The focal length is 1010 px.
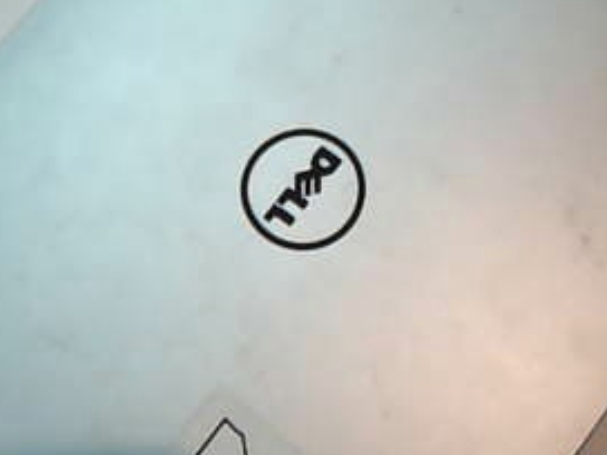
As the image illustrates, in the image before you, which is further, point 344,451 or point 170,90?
point 170,90

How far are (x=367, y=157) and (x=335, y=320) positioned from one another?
0.174 feet

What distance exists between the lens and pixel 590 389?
0.31 metres

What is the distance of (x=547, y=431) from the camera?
306 millimetres

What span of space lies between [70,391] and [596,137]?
0.18 m

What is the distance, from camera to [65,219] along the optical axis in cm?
32.6

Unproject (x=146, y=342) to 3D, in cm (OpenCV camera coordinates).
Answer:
(-4.9, 3.6, 31.7)

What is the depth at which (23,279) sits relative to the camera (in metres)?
0.32

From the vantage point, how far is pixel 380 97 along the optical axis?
0.33 meters

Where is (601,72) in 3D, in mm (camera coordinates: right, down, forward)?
(96, -50, 326)

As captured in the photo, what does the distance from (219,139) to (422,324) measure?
8.8 centimetres

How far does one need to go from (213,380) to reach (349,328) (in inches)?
1.75

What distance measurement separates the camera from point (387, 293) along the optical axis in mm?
316

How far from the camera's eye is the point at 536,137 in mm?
323

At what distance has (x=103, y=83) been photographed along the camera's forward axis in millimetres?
334

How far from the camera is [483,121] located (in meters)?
0.33

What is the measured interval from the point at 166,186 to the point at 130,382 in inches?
2.47

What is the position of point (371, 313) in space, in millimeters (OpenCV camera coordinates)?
(21, 26, 315)

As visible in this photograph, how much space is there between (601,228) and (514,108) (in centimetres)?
4.7
